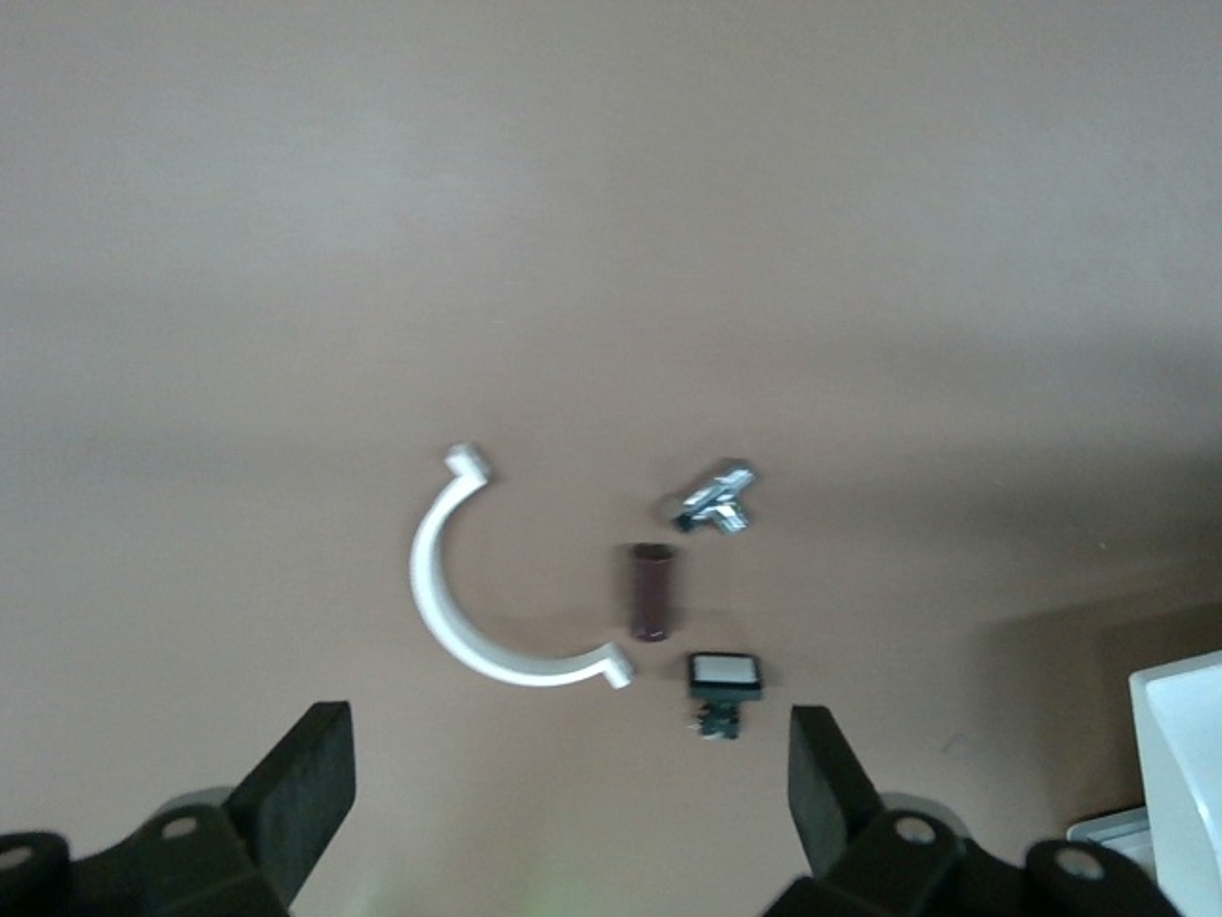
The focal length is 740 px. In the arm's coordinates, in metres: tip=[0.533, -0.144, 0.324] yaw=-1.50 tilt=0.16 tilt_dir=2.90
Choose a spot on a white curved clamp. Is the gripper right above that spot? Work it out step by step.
White curved clamp: at (447, 621)
Spot straight below the gripper: (626, 438)
Gap right in the image: about -0.126 m
Gap up in the image: about -0.126 m
Image right, in the arm's axes = (cos(yaw), sin(yaw)) = (cos(-1.50), sin(-1.50)) = (0.071, -0.997)
Image up, in the arm's axes = (-sin(yaw), cos(yaw)) = (0.997, 0.071)
Move = gap right * image right + gap up * image up = -0.126 * (0.071, -0.997) + (-0.126) * (0.997, 0.071) = (-0.135, 0.117) m
Goal = tip + move = (0.533, -0.144) + (-0.135, 0.117) = (0.398, -0.027) m
Length of the move = sqrt((-0.135)^2 + 0.117^2) = 0.179 m
Lined up (within 0.02 m)? 0.179 >= 0.02, so no
